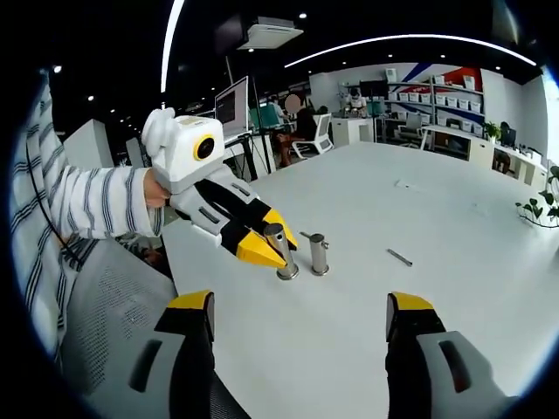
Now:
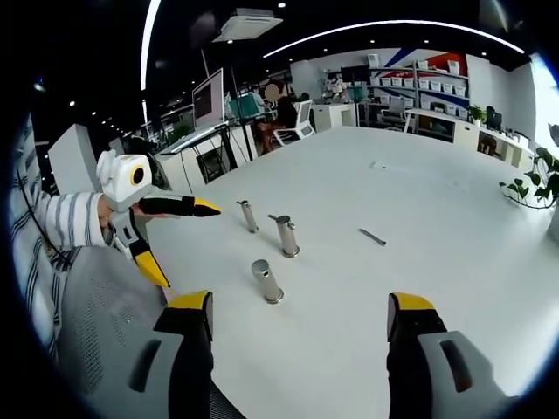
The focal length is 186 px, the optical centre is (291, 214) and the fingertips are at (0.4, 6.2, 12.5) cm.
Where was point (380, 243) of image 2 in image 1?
[407, 263]
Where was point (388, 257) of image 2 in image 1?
[413, 277]
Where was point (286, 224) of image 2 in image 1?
[320, 243]
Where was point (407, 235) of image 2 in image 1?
[431, 255]
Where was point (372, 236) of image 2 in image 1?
[399, 256]
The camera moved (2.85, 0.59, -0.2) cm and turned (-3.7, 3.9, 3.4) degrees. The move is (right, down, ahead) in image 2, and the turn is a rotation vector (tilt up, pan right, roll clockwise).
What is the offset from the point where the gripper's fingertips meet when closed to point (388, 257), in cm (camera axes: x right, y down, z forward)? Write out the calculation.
Same point in image 1: (413, 277)
Lens distortion: too large to triangulate
Depth: about 23.6 cm
Right of the camera: about 13.9 cm
Down from the camera: about 6.2 cm
From the fingertips = (right, down, depth) - fingertips = (13.9, 6.2, 23.6) - (0.4, 6.2, 12.5) = (13.5, 0.0, 11.1) cm
Would closing now pinch that exact spot? no
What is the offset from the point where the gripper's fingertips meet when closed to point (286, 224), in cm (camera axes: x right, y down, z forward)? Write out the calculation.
Same point in image 1: (320, 243)
Lens distortion: small
With the camera's turn undone = (320, 243) rotated by (3.7, -3.9, -3.4) degrees = (308, 229)
Shift in x = 308 - 286 = 22 px
Pixels from centre = 308 - 291 = 17 px
Depth = (focal length * move right - pixels from centre * move ahead) / shift = (186 * 2.85 - 17 * (-0.2)) / 22 = (530.1 - (-3.4)) / 22 = 533.5 / 22 = 24.2 cm
Right of the camera = (x - centre x) * depth / focal length = (286 - 291) * 24.2 / 186 = -0.7 cm
Down from the camera = (y - centre y) * depth / focal length = (224 - 214) * 24.2 / 186 = 1.3 cm
From the fingertips = (right, down, depth) - fingertips = (-0.7, 1.3, 24.2) - (0.4, 6.2, 12.5) = (-1.1, -4.9, 11.7) cm
Would closing now pinch that exact spot? no
